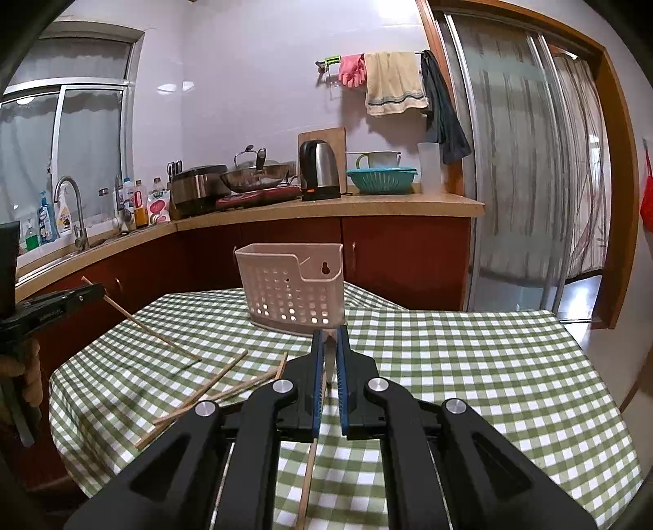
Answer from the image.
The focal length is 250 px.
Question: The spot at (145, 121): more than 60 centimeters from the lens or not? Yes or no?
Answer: yes

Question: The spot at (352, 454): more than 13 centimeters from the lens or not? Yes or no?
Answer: yes

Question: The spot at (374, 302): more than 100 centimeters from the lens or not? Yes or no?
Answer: no

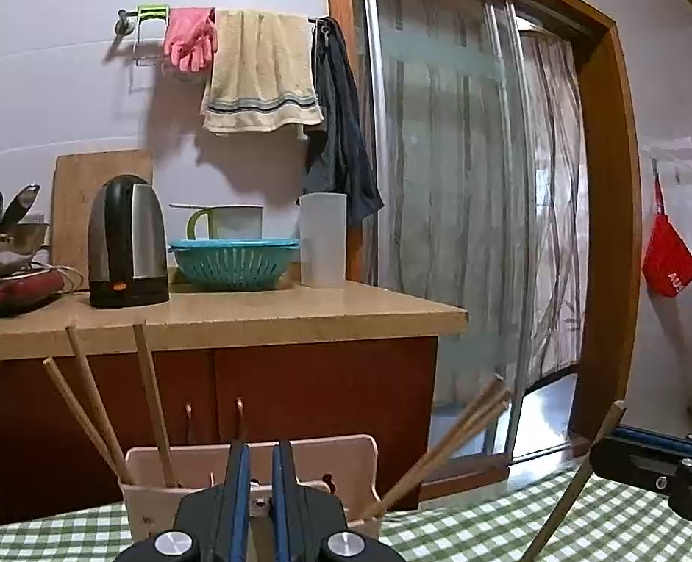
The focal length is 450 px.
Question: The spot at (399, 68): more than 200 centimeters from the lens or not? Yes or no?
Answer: no

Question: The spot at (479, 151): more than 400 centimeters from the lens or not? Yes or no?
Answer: no

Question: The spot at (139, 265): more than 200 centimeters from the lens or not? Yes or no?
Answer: no

